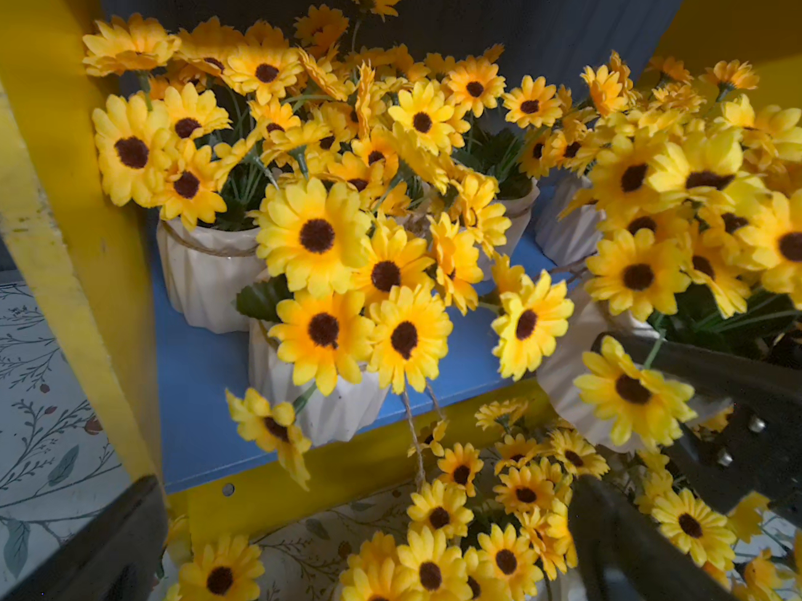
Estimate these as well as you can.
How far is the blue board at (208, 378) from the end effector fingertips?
Roughly 191 millimetres.

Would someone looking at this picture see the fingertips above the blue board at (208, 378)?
No.

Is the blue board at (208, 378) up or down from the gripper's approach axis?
Down.

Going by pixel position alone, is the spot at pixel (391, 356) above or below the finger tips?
Above.

